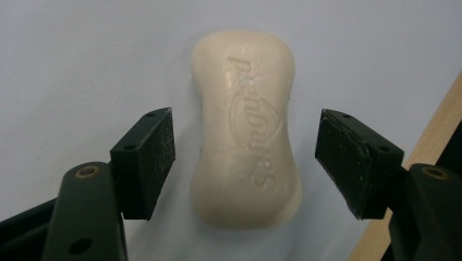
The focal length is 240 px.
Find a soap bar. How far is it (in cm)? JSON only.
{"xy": [245, 187], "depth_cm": 9.8}
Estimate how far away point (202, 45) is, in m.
0.112
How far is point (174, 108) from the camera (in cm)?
13.0
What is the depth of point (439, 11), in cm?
16.6
